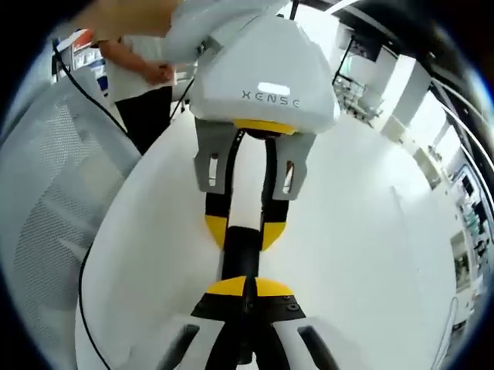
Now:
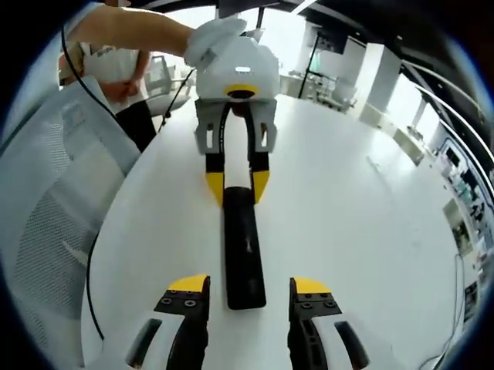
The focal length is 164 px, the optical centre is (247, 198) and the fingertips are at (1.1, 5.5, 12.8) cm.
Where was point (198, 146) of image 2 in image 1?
[197, 179]
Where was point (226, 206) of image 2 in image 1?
[227, 250]
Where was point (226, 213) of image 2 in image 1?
[226, 257]
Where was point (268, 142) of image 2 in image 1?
[293, 186]
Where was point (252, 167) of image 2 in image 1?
[265, 214]
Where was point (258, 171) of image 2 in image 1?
[272, 222]
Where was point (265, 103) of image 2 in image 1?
[298, 134]
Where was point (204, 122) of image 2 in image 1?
[206, 149]
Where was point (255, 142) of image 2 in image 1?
[275, 186]
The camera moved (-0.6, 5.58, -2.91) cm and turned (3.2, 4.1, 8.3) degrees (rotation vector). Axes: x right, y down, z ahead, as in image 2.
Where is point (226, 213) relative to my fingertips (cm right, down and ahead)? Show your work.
Match in image 1: (226, 257)
Lens distortion: small
Corrected for the turn = (226, 257) rotated by (-3.2, -4.1, -8.3) degrees = (223, 272)
Disparity in y = 272 - 213 = 59 px
Pixels from centre = 272 - 198 = 74 px
Depth = (focal length · move down - pixels from centre · move ahead) / disparity = (164 · 5.58 - 74 · (-2.91)) / 59 = (915.12 - (-215.34)) / 59 = 1130.46 / 59 = 19.2 cm
Right of the camera = (x - centre x) · depth / focal length = (226 - 247) · 19.2 / 164 = -2.5 cm
Down from the camera = (y - centre y) · depth / focal length = (213 - 198) · 19.2 / 164 = 1.8 cm
From the fingertips = (right, down, depth) - fingertips = (-2.5, 1.8, 19.2) - (1.1, 5.5, 12.8) = (-3.6, -3.7, 6.4) cm
Between the fingers? no
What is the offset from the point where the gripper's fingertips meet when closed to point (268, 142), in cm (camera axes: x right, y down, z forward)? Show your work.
Match in image 1: (293, 186)
Lens distortion: too large to triangulate
Estimated depth ≈ 17.8 cm
Right of the camera ≈ 2.4 cm
Down from the camera ≈ -6.4 cm
From the fingertips = (right, down, depth) - fingertips = (2.4, -6.4, 17.8) - (1.1, 5.5, 12.8) = (1.3, -11.9, 5.0) cm
Between the fingers? no
